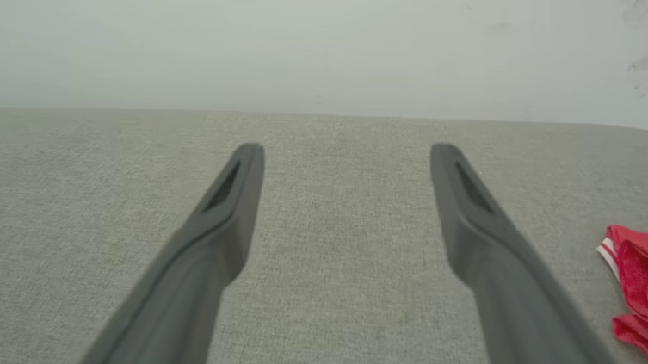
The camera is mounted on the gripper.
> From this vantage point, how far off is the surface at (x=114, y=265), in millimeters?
316 mm.
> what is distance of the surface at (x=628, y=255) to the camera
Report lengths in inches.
10.7 in.
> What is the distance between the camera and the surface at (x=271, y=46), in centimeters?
63.6 cm.
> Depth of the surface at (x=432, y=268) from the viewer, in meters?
0.296 m.
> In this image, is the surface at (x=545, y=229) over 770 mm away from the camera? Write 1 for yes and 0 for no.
0
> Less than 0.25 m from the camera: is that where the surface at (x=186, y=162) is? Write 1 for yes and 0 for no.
0
